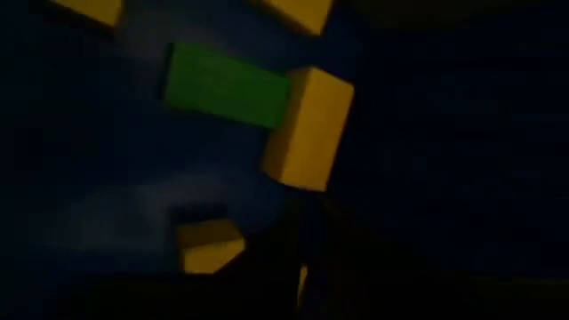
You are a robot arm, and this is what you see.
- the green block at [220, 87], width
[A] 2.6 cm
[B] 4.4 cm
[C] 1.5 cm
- [A] 2.6 cm
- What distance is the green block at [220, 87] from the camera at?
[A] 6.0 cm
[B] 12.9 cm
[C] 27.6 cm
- [B] 12.9 cm
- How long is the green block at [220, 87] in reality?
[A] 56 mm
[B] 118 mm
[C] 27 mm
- [A] 56 mm
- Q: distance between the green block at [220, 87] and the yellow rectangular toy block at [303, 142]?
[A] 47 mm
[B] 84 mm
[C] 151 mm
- [A] 47 mm
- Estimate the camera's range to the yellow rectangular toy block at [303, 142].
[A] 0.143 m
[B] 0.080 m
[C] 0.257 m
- [A] 0.143 m
